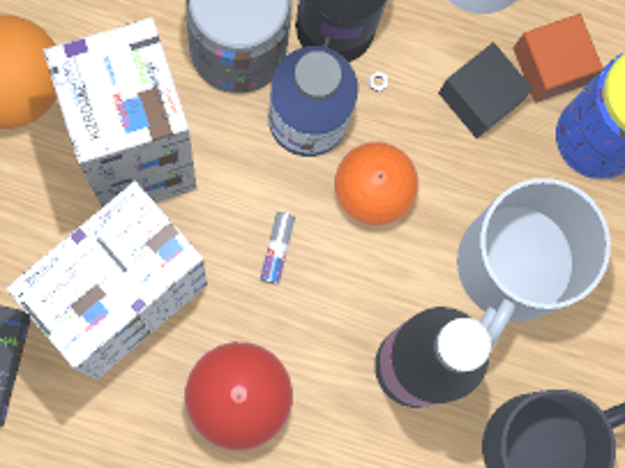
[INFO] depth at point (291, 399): 103.7 cm.
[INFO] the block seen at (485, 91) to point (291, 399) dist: 25.9 cm.
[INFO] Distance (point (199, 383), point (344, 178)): 17.5 cm.
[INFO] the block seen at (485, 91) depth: 107.2 cm.
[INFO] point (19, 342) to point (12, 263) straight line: 6.4 cm.
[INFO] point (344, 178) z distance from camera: 105.6 cm.
